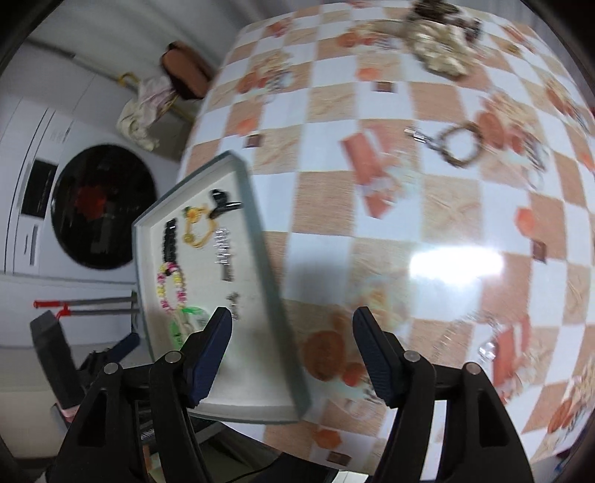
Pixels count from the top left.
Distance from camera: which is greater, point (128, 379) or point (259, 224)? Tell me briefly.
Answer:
Point (259, 224) is farther.
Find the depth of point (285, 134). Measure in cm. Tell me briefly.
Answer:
24.7 cm or so.
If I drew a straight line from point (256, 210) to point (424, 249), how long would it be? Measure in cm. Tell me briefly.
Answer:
About 17.3 cm.
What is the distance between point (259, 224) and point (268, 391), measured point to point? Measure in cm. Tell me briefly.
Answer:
My estimate is 18.3 cm.
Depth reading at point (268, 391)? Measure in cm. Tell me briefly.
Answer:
I'd say 21.8 cm.
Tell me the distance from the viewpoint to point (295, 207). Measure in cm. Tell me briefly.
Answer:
Maybe 23.2 cm.
